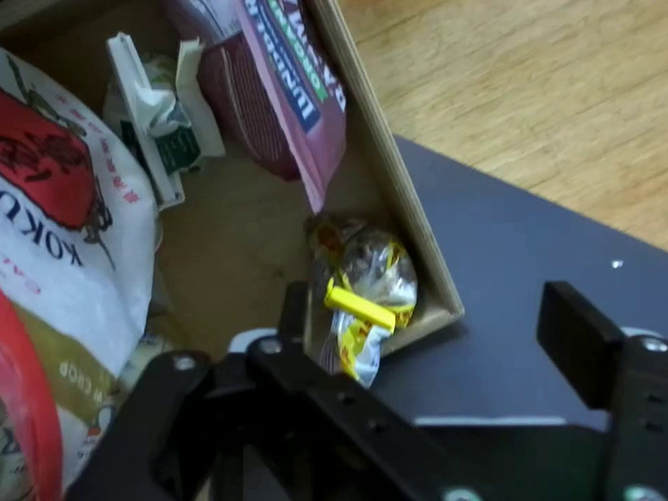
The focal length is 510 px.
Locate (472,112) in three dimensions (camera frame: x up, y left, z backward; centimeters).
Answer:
(35.9, -35.8, -133.2)

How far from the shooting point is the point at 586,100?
136.3 centimetres

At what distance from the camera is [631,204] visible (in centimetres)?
149.5

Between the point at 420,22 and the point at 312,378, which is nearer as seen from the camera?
the point at 312,378

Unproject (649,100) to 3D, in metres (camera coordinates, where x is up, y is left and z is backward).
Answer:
(0.404, -0.850, -1.387)

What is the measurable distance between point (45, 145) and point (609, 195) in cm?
154.5

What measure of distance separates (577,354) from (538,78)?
4.445ft

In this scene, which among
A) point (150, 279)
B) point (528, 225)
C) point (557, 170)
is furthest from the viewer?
point (557, 170)

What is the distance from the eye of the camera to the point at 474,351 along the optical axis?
0.393m

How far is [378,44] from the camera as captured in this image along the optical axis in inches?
48.76

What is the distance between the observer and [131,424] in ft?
0.301

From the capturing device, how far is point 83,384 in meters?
0.188

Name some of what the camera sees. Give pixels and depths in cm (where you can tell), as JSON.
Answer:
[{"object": "clear packet", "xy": [381, 268]}, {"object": "wood floor", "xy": [576, 105], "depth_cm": 136.5}, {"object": "folded packet", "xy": [178, 148], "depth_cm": 30.6}, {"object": "yellow clip", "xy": [360, 307], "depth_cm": 36.9}]

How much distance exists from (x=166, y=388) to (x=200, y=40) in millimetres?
225

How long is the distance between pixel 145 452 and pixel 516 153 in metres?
1.438

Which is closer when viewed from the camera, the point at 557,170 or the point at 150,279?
the point at 150,279

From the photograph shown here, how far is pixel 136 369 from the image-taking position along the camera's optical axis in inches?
14.47

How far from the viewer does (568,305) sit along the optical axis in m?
0.145
